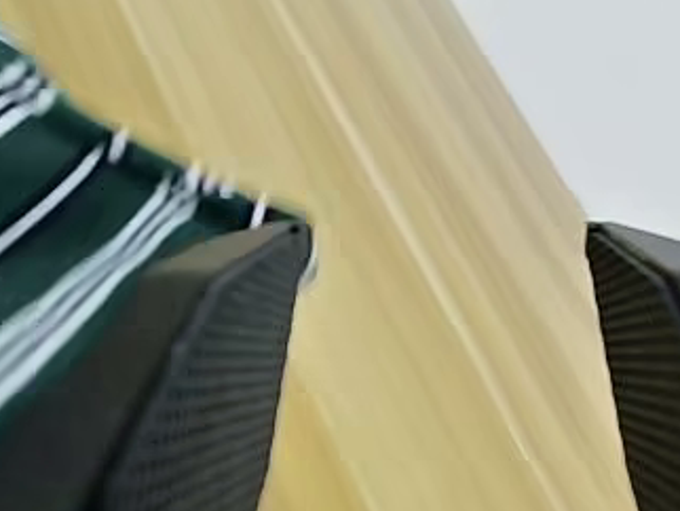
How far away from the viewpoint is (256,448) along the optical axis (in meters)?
0.090

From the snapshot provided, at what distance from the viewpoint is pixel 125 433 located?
0.198ft

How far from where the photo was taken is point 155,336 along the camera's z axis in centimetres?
6.8

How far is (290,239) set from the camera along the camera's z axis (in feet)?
0.306

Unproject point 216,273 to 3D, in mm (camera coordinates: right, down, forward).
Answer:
(-14, 2, 74)

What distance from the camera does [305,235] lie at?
3.92 inches

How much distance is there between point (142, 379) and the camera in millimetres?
64

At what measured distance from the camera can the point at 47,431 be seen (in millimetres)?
62

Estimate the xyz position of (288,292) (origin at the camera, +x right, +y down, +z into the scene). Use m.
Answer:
(-0.008, 0.005, 0.097)

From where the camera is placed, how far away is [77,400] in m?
0.064

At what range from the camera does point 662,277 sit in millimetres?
71
